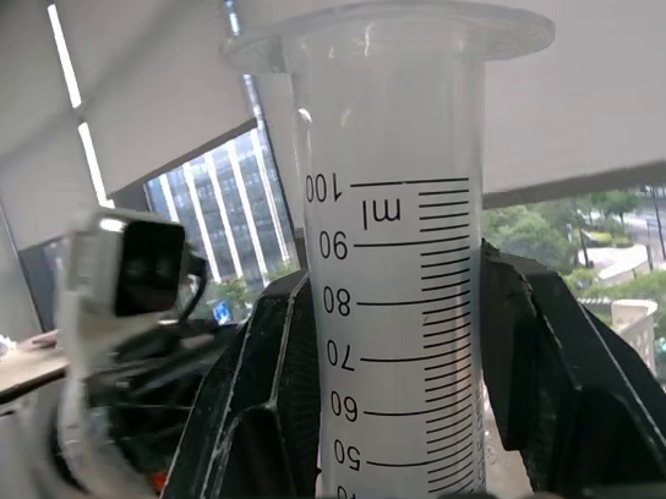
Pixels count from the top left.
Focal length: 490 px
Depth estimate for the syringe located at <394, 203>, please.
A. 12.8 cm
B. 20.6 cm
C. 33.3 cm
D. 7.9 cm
D.
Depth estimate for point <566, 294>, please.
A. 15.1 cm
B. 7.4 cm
B.
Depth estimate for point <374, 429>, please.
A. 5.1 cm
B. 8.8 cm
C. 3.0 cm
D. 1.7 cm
B.
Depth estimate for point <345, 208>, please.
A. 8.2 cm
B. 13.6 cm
A.
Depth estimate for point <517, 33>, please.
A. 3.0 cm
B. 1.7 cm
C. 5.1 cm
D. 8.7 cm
D.
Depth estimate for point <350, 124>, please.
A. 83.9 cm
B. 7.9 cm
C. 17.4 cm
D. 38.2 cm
B.
